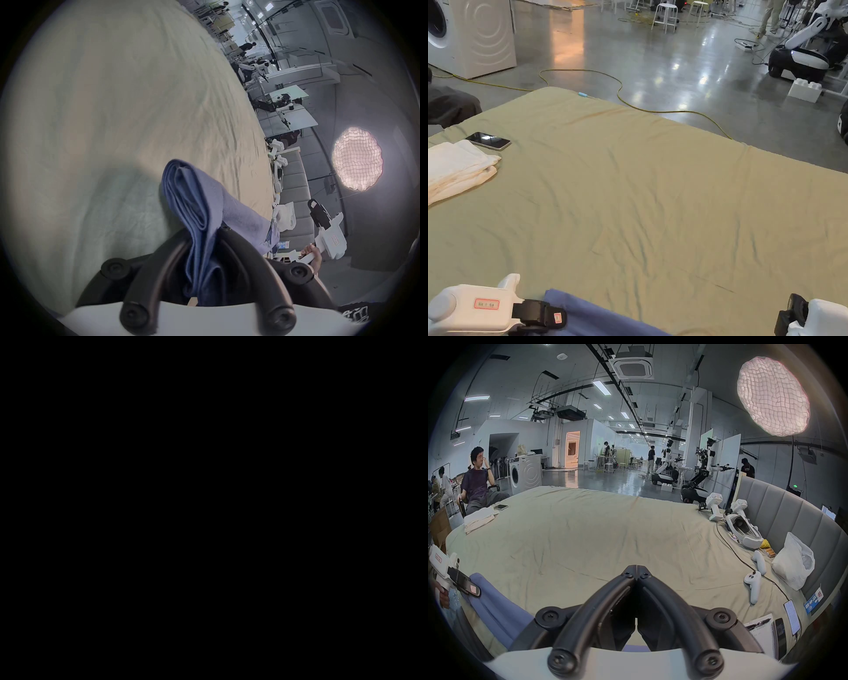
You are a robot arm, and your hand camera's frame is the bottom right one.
Operator: How much farther into the scene does the spot at pixel (606, 434) lie than the spot at pixel (586, 532)?
a) 19.0 ft b) 35.8 ft
Robot: a)
Operator: Estimate the camera's range to the spot at pixel (554, 540).
a) 2.7 ft b) 1.3 ft
Robot: b)
Operator: Would you say the spot at pixel (673, 485) lies more than 30 ft from where the camera is?
a) No b) Yes
Robot: a)
Operator: Is the spot at pixel (581, 425) more distant from the camera than 11 ft?
a) Yes b) No
Robot: a)
Operator: Work out which of the spot at pixel (568, 478) and the spot at pixel (623, 491) is closer to the camera.
a) the spot at pixel (568, 478) b) the spot at pixel (623, 491)
Robot: b)
Operator: How much is the distance from the spot at pixel (673, 485) to the spot at pixel (581, 425)?
a) 59.6 ft b) 20.3 ft c) 34.8 ft d) 102.3 ft
Robot: b)
